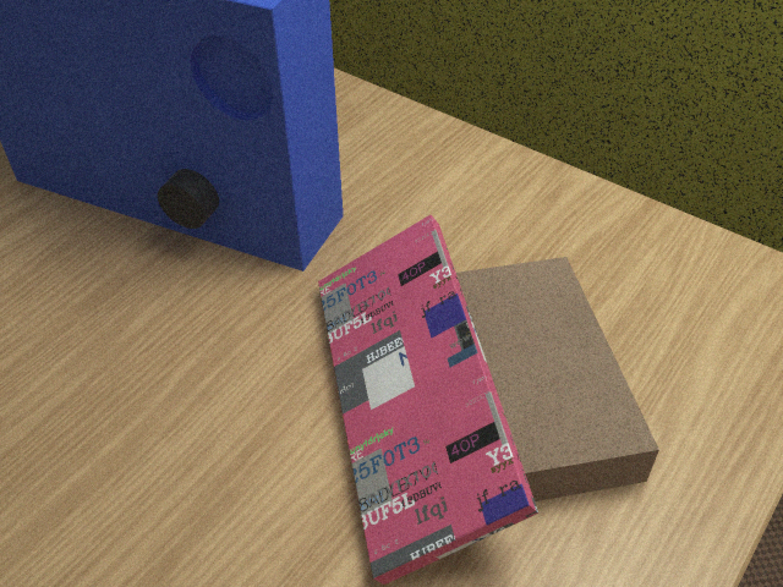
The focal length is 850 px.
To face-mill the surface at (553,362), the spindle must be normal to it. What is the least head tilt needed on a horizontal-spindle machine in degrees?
roughly 90 degrees

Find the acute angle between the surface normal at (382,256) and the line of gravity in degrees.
roughly 31 degrees

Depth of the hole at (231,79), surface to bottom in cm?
roughly 0.7 cm

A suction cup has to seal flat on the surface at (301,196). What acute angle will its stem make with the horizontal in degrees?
roughly 0 degrees

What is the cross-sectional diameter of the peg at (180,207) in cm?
roughly 3.0 cm

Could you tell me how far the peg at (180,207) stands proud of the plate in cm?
roughly 1.5 cm

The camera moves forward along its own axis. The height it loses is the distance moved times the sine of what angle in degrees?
roughly 46 degrees

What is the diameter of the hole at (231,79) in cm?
roughly 4.5 cm

